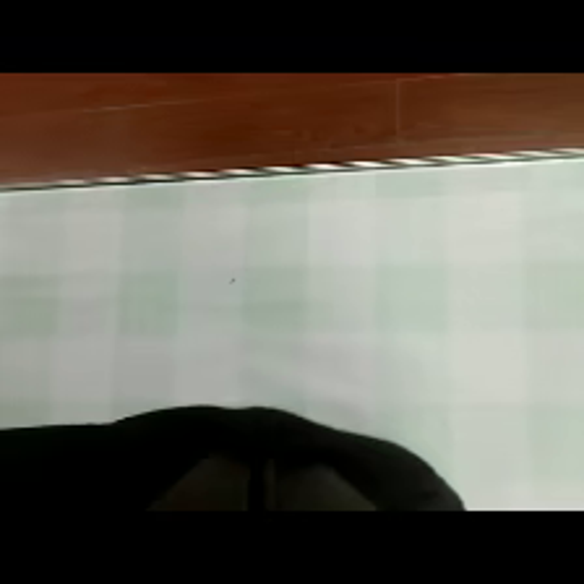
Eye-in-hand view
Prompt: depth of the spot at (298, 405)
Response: 33.9 cm

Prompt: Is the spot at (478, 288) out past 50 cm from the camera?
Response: no

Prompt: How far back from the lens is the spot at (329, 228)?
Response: 35.7 cm

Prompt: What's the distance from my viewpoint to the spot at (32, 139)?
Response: 39.2 cm

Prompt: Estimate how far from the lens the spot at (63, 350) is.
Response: 36.9 cm

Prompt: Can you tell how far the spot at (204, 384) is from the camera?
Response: 35.0 cm

